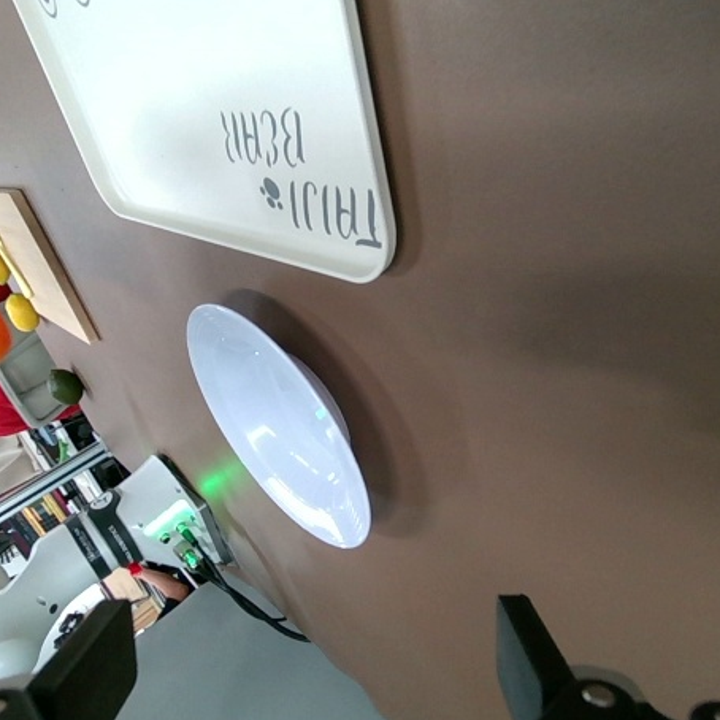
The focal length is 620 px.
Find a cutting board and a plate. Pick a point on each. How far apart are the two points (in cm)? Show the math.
Cutting board: at (7, 208), depth ≈ 88.5 cm
Plate: at (278, 417), depth ≈ 52.0 cm
Gap in the image plane ≈ 52.5 cm
Depth gap = 88.5 − 52.0 = 36.5 cm
Straight-line distance = √(gap in the image plane² + depth gap²) = √(52.5² + 36.5²) = 63.9 cm
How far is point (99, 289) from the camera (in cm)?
78.8
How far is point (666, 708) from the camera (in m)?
0.334
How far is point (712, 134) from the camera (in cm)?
17.5
